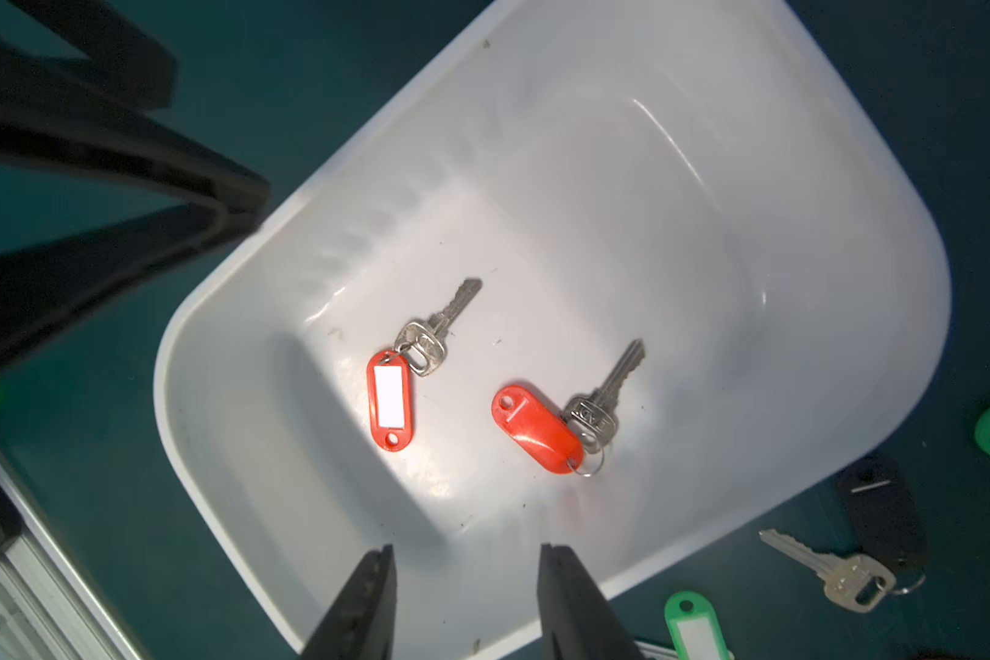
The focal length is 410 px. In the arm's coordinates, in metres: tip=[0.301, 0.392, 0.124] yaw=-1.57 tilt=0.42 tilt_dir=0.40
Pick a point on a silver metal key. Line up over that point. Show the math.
Silver metal key: at (420, 338)
Going straight down, the gripper lands at: (507, 445)
Error right in the image ≈ -0.043 m
Error up in the image ≈ 0.048 m
Image right, in the arm's axes = (cos(yaw), sin(yaw)) = (cos(-1.57), sin(-1.57)) = (0.001, -1.000)
Image up, in the arm's axes = (-sin(yaw), cos(yaw)) = (1.000, 0.001)
Move = error right * image right + error up * image up = -0.043 * (0.001, -1.000) + 0.048 * (1.000, 0.001) = (0.048, 0.043) m
Target = tip + move = (0.301, 0.392) + (0.048, 0.043) = (0.349, 0.435) m
Length of the move = sqrt(0.048^2 + 0.043^2) = 0.064 m
Lined up already (within 0.02 m)? 0.064 >= 0.02, so no
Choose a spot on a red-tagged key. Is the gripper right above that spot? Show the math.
Red-tagged key: at (538, 430)
Going straight down, the gripper lands at: (507, 445)
Error right in the image ≈ 0.014 m
Error up in the image ≈ 0.009 m
Image right, in the arm's axes = (cos(yaw), sin(yaw)) = (cos(-1.57), sin(-1.57)) = (0.001, -1.000)
Image up, in the arm's axes = (-sin(yaw), cos(yaw)) = (1.000, 0.001)
Move = error right * image right + error up * image up = 0.014 * (0.001, -1.000) + 0.009 * (1.000, 0.001) = (0.009, -0.014) m
Target = tip + move = (0.301, 0.392) + (0.009, -0.014) = (0.310, 0.378) m
Length of the move = sqrt(0.009^2 + (-0.014)^2) = 0.017 m
Lined up (within 0.02 m)? 0.017 < 0.02, so yes
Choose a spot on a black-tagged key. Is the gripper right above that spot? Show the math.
Black-tagged key: at (870, 485)
Going straight down, the gripper lands at: (507, 445)
Error right in the image ≈ 0.155 m
Error up in the image ≈ -0.009 m
Image right, in the arm's axes = (cos(yaw), sin(yaw)) = (cos(-1.57), sin(-1.57)) = (0.001, -1.000)
Image up, in the arm's axes = (-sin(yaw), cos(yaw)) = (1.000, 0.001)
Move = error right * image right + error up * image up = 0.155 * (0.001, -1.000) + (-0.009) * (1.000, 0.001) = (-0.009, -0.155) m
Target = tip + move = (0.301, 0.392) + (-0.009, -0.155) = (0.292, 0.237) m
Length of the move = sqrt((-0.009)^2 + (-0.155)^2) = 0.155 m
Lined up (within 0.02 m)? 0.155 >= 0.02, so no
